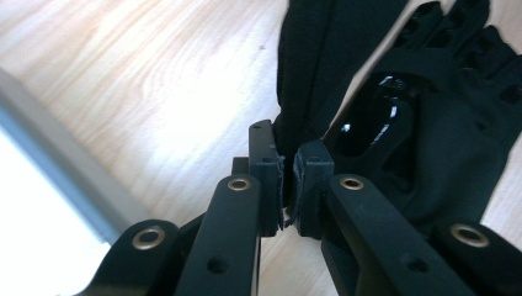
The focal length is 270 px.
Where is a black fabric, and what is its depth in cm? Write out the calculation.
Pixel: (422, 135)
Opposite edges: (379, 63), (508, 154)
Size in the image = √((508 − 379)² + (154 − 63)²) = 158 px
Physical size ≈ 9.2 cm
Distance from the camera = focal length × physical size ÷ size in the image = 270 × 9.2 ÷ 158 = 15.7 cm
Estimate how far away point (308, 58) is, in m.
0.072
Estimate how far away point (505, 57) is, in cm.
17.4
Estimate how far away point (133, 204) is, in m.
0.160
